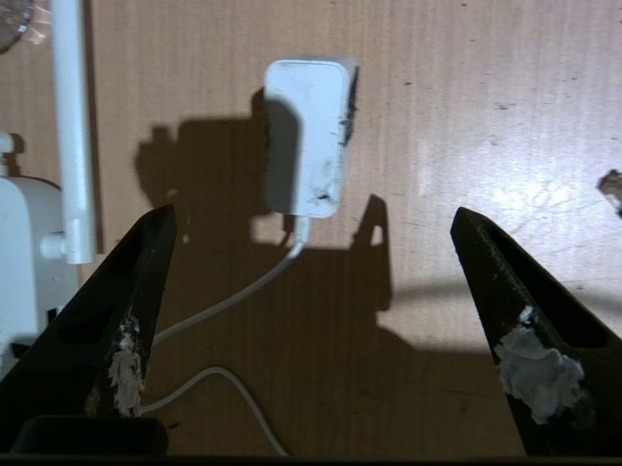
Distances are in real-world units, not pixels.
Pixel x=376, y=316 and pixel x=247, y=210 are 89 millimeters apart.
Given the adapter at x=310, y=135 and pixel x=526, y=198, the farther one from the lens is pixel x=526, y=198.
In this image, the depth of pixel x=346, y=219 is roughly 222 millimeters.
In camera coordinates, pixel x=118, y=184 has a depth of 243 millimeters.
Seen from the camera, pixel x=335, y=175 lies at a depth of 159 millimeters.
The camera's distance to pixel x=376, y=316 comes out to 222 millimeters.
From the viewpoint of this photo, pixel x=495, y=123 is 207 millimeters away.
